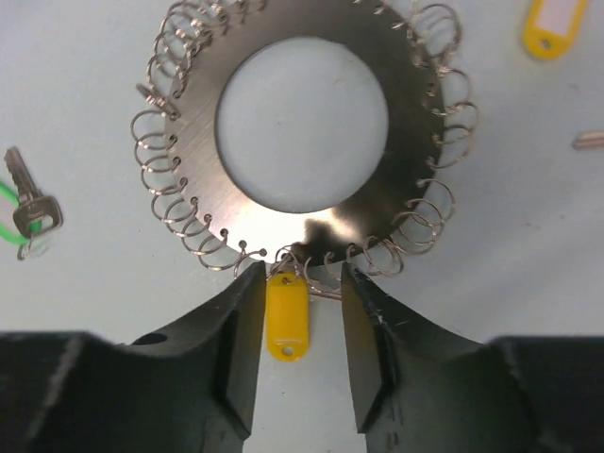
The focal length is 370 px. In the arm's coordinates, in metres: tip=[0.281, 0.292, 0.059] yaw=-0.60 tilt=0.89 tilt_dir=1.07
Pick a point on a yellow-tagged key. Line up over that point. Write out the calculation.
Yellow-tagged key: pixel (286, 290)
Where the gripper would land: (314, 261)
Error right in the picture ≈ -0.013 m
Error up in the picture ≈ -0.014 m
Picture right, in the arm's axes = (cos(yaw), sin(yaw)) = (cos(-0.60), sin(-0.60)) = (0.825, -0.565)
Picture up, in the arm's axes = (-sin(yaw), cos(yaw)) = (0.565, 0.825)
Move = error right · picture right + error up · picture up = -0.013 · (0.825, -0.565) + (-0.014) · (0.565, 0.825) = (-0.019, -0.004) m
Goal = tip + move = (0.281, 0.292) + (-0.019, -0.004) = (0.262, 0.288) m
Length of the move = √((-0.019)² + (-0.004)²) = 0.019 m
Lined up to begin with (within 0.02 m)? 0.019 < 0.02, so yes
